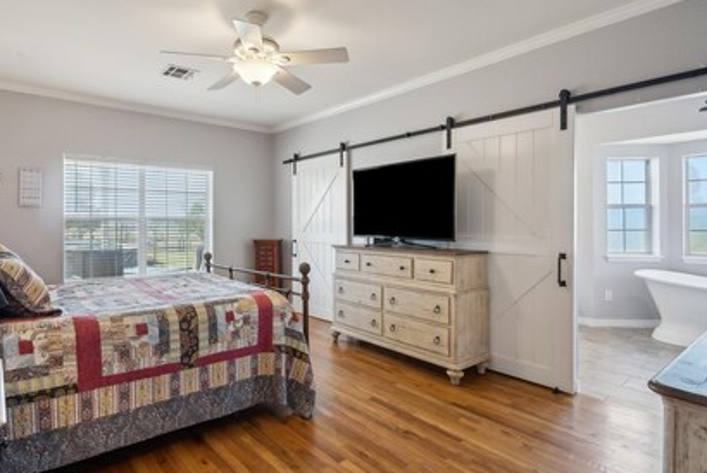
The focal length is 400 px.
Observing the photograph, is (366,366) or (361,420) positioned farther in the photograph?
(366,366)

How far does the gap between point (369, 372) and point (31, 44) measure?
12.5 feet

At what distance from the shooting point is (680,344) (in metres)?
4.77

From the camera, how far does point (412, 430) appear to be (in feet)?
8.50

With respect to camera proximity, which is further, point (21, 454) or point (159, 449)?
point (159, 449)

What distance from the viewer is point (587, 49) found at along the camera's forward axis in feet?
10.2

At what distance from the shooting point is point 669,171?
5519 millimetres

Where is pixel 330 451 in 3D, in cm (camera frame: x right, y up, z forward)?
(-16, -119, 229)

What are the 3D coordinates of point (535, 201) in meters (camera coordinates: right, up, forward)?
(1.36, 0.29, 3.40)

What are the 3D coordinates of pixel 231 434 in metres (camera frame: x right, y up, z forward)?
(-0.76, -1.19, 2.39)

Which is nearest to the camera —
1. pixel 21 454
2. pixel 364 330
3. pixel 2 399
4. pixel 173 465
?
pixel 2 399

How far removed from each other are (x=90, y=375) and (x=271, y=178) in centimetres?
427

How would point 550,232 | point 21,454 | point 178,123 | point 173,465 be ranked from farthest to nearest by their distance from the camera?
point 178,123
point 550,232
point 173,465
point 21,454

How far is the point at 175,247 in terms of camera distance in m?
4.92

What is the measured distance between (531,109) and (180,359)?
3.12m

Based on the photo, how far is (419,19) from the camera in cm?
286

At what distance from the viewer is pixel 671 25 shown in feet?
9.23

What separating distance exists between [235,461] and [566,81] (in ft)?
11.1

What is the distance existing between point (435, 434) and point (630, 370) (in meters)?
2.26

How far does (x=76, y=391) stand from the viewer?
1.83 meters

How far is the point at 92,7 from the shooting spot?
2.34 meters

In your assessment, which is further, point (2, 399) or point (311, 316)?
point (311, 316)

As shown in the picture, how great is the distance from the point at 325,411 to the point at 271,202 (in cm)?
370
